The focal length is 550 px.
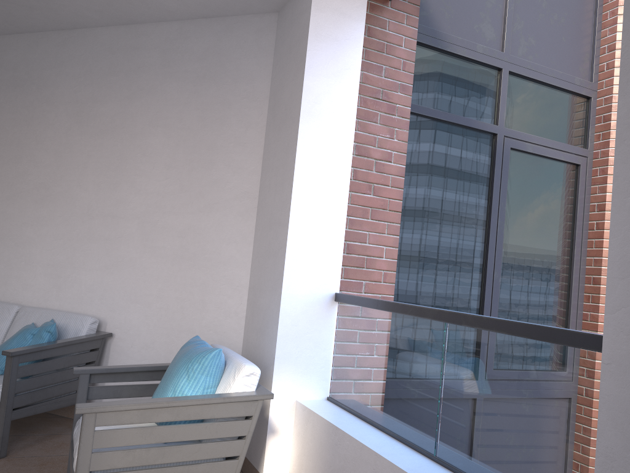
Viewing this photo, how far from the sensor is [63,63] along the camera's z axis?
14.0ft

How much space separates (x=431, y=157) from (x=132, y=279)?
88.8 inches

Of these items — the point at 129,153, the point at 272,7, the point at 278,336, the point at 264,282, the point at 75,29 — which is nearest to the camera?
the point at 278,336

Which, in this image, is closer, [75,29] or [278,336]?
[278,336]

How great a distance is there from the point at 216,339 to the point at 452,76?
2.44 m

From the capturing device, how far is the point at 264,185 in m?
3.47

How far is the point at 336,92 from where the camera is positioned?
10.3 ft

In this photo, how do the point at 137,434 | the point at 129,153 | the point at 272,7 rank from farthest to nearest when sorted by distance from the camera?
the point at 129,153, the point at 272,7, the point at 137,434

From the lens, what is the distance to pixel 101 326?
388 centimetres

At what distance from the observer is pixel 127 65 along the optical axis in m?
4.03

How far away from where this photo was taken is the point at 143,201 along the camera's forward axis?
386 centimetres

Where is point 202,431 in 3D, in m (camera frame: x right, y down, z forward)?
(-0.47, 0.82, 2.29)

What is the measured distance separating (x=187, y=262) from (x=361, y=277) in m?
1.24

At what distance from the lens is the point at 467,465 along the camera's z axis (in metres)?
2.02

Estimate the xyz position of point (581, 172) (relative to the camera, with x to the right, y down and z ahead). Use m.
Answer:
(2.13, -0.51, 4.36)

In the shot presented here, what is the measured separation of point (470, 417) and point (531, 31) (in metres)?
3.30

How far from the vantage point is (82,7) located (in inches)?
151

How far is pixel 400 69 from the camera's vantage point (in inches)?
131

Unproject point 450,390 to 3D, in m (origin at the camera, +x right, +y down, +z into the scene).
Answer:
(0.53, 0.61, 2.16)

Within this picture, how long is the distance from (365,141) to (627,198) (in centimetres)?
212

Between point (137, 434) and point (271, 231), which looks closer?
point (137, 434)

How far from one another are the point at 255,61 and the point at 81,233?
70.5 inches

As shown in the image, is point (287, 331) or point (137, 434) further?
point (287, 331)
